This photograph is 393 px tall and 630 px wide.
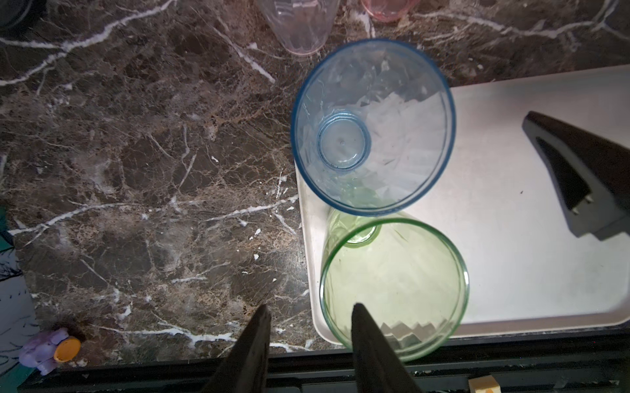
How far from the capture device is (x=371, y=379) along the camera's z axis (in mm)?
68

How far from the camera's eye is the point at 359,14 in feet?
0.770

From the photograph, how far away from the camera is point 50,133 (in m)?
0.267

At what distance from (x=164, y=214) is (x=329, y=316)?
0.803 feet

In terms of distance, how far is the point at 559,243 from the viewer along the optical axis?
25.6cm

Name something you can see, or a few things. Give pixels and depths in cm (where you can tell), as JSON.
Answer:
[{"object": "tray", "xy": [511, 272], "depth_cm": 26.4}, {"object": "tall green glass", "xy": [392, 282]}, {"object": "grey-blue glass", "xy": [371, 125]}]

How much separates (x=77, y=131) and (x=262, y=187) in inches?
9.10

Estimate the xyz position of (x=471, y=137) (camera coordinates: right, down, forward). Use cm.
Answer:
(18.0, -5.4, 24.4)

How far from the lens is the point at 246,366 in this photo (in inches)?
2.49

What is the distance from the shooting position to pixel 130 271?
0.950ft

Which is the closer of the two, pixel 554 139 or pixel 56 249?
pixel 554 139

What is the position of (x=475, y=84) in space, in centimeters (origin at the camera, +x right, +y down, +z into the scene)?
(17.0, -10.0, 22.4)

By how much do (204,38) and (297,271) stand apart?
0.898ft

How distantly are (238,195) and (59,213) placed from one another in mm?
234

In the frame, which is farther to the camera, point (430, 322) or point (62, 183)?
point (62, 183)

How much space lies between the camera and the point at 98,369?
31.5 centimetres

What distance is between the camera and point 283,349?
297 mm

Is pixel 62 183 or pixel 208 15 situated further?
pixel 62 183
